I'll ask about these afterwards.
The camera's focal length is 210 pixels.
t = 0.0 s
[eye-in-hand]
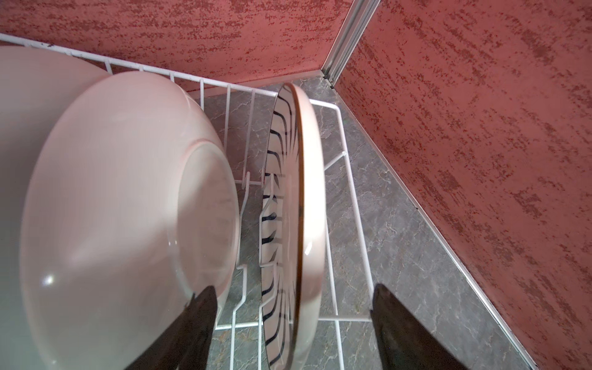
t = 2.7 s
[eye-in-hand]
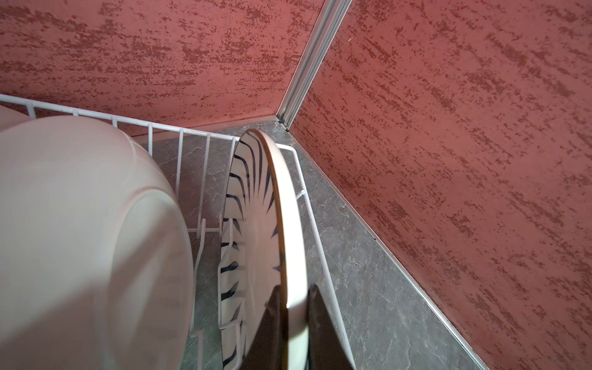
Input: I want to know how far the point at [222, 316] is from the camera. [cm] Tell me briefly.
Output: Maybe 20.6 cm.
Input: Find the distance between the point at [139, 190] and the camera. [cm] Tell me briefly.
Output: About 12.8 cm.
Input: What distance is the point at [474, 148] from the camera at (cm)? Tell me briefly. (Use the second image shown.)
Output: It's about 32.1 cm away.
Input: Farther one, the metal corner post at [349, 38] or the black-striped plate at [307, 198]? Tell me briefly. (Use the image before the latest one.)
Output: The metal corner post is farther.
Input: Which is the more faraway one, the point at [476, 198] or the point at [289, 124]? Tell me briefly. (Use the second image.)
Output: I think the point at [289, 124].
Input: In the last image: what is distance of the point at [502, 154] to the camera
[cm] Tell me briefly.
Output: 30.1 cm from the camera.
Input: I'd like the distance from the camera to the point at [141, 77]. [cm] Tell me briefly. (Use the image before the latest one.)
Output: 12.1 cm from the camera.
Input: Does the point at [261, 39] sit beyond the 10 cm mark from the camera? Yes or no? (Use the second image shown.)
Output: Yes
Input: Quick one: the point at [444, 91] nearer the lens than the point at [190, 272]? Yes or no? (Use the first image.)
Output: No
